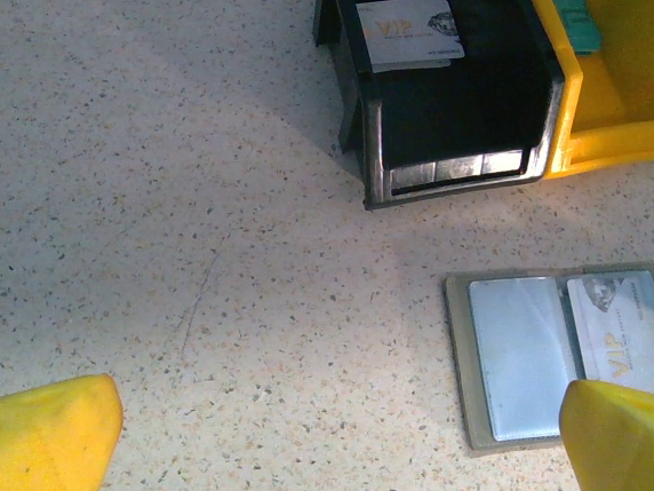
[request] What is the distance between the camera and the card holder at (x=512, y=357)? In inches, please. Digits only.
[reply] 10.7
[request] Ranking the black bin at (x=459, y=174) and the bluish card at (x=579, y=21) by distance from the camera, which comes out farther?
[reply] bluish card
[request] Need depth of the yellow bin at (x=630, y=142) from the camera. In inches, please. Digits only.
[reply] 11.3
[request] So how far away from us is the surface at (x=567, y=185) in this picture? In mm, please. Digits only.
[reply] 320
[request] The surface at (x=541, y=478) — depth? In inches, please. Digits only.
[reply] 10.3
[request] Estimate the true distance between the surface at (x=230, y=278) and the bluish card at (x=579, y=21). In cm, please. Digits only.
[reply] 34.3
